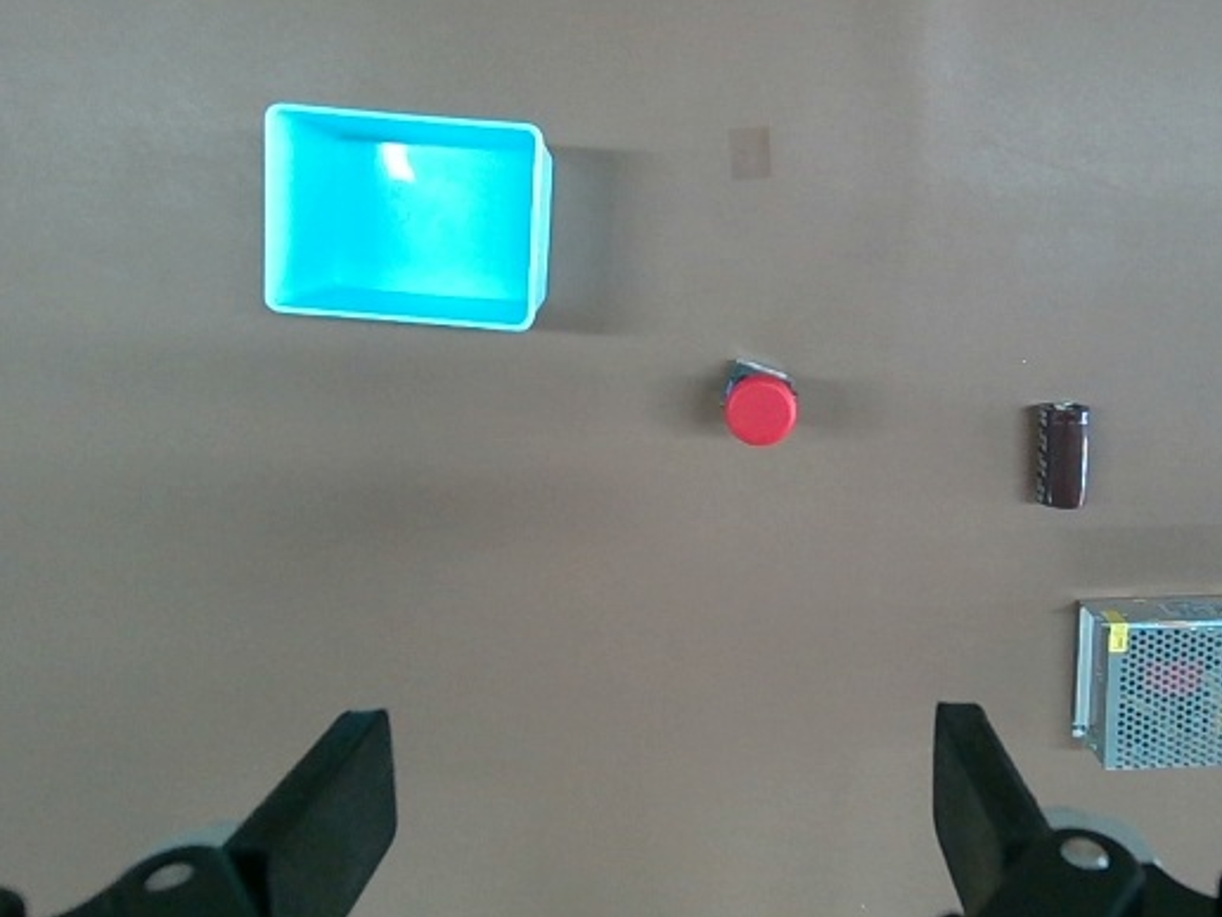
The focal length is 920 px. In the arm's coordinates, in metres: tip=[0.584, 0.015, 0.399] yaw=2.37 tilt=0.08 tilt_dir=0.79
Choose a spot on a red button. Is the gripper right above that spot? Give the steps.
Red button: at (763, 411)
Spot straight below the gripper: (711, 370)
Gap right in the picture ≈ 0.030 m
Gap up in the picture ≈ -0.010 m
Picture right, in the arm's axes = (cos(yaw), sin(yaw)) = (cos(2.37), sin(2.37)) = (-0.717, 0.697)
Picture up, in the arm's axes = (-sin(yaw), cos(yaw)) = (-0.697, -0.717)
Move = gap right × picture right + gap up × picture up = 0.030 × (-0.717, 0.697) + (-0.010) × (-0.697, -0.717) = (-0.015, 0.028) m
New position = tip + move = (0.584, 0.015) + (-0.015, 0.028) = (0.569, 0.043) m
Distance to move = √((-0.015)² + 0.028²) = 0.032 m
Lined up (within 0.02 m)? 0.032 ≥ 0.02, so no
